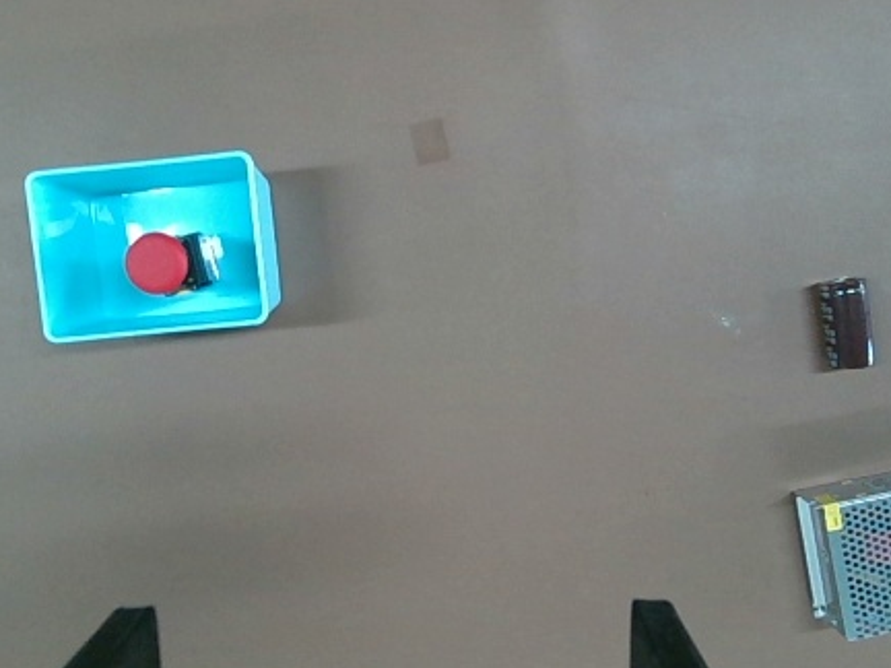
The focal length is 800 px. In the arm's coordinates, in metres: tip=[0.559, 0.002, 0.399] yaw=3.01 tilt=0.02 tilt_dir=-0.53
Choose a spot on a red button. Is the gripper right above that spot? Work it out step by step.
Red button: at (157, 258)
Going straight down, the gripper lands at: (449, 361)
Gap right in the picture ≈ -0.177 m
Gap up in the picture ≈ 0.077 m
Picture right, in the arm's axes = (cos(yaw), sin(yaw)) = (cos(3.01), sin(3.01)) = (-0.991, 0.131)
Picture up, in the arm's axes = (-sin(yaw), cos(yaw)) = (-0.131, -0.991)
Move = gap right × picture right + gap up × picture up = -0.177 × (-0.991, 0.131) + 0.077 × (-0.131, -0.991) = (0.165, -0.099) m
New position = tip + move = (0.559, 0.002) + (0.165, -0.099) = (0.724, -0.097) m
Length of the move = √(0.165² + (-0.099)²) = 0.192 m
Lined up (within 0.02 m)? 0.192 ≥ 0.02, so no
